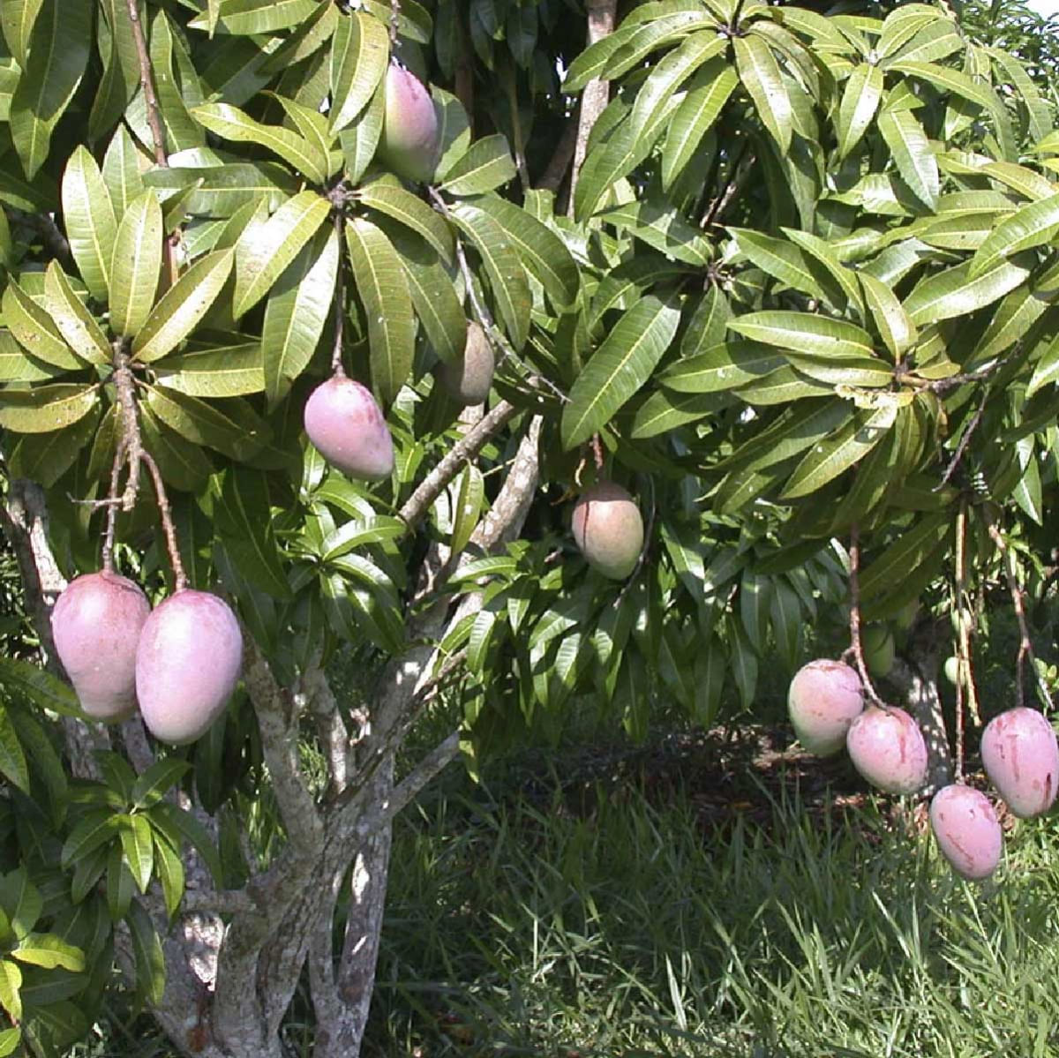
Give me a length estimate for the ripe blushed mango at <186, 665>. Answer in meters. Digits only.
0.12
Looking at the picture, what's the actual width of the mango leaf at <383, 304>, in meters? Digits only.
0.04
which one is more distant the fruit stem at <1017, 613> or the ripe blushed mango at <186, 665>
fruit stem
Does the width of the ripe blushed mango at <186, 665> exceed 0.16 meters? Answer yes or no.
no
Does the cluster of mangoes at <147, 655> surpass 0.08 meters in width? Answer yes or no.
yes
